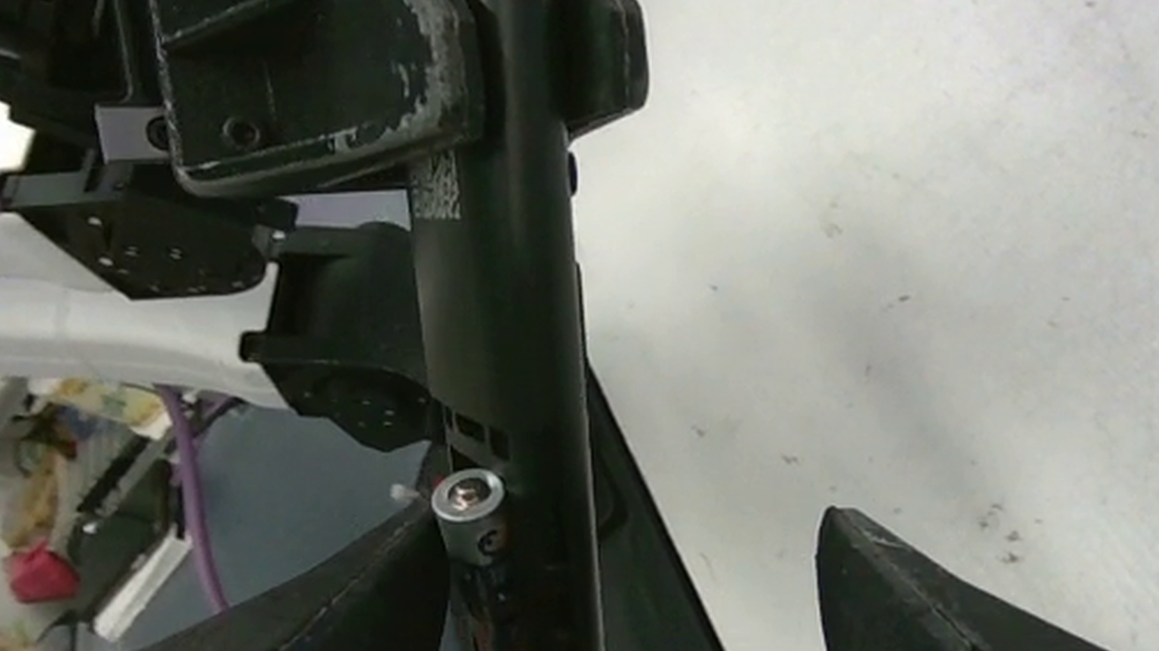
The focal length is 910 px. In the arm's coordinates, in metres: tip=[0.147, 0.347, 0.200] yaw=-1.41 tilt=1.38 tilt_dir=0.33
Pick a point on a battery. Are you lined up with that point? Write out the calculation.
Battery: pixel (472, 520)
Spot straight below the gripper: (630, 526)
Gap right in the picture ≈ 0.003 m
Gap up in the picture ≈ -0.010 m
Picture right, in the arm's axes = (cos(yaw), sin(yaw)) = (cos(-1.41), sin(-1.41)) = (0.160, -0.987)
Picture up, in the arm's axes = (-sin(yaw), cos(yaw)) = (0.987, 0.160)
Move = gap right × picture right + gap up × picture up = 0.003 × (0.160, -0.987) + (-0.010) × (0.987, 0.160) = (-0.009, -0.005) m
New position = tip + move = (0.147, 0.347) + (-0.009, -0.005) = (0.138, 0.342) m
Distance to move = √((-0.009)² + (-0.005)²) = 0.010 m
Lined up (within 0.02 m)? 0.010 < 0.02, so yes
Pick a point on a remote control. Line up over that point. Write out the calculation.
Remote control: pixel (504, 208)
Spot straight below the gripper: (630, 526)
Gap right in the picture ≈ 0.025 m (as if seen from straight overhead; perspective puts the point's pixel left of the landing spot)
Gap up in the picture ≈ 0.020 m
Picture right, in the arm's axes = (cos(yaw), sin(yaw)) = (cos(-1.41), sin(-1.41)) = (0.160, -0.987)
Picture up, in the arm's axes = (-sin(yaw), cos(yaw)) = (0.987, 0.160)
Move = gap right × picture right + gap up × picture up = 0.025 × (0.160, -0.987) + 0.020 × (0.987, 0.160) = (0.024, -0.021) m
New position = tip + move = (0.147, 0.347) + (0.024, -0.021) = (0.171, 0.326) m
Distance to move = √(0.024² + (-0.021)²) = 0.032 m
Lined up before the move (within 0.02 m)? 0.032 ≥ 0.02, so no
